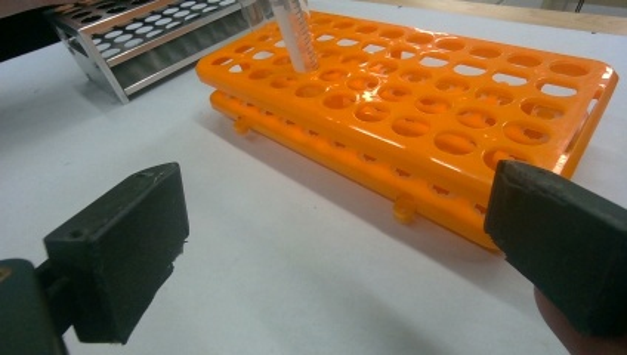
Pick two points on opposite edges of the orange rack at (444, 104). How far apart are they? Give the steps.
True size ≈ 23.5 cm
Opposite edges: (210, 95), (578, 162)
Apparent size = √((578 − 210)² + (162 − 95)²) = 374 px
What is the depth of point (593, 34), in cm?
29.3
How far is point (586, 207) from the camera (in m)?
0.063
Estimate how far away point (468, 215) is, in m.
0.147
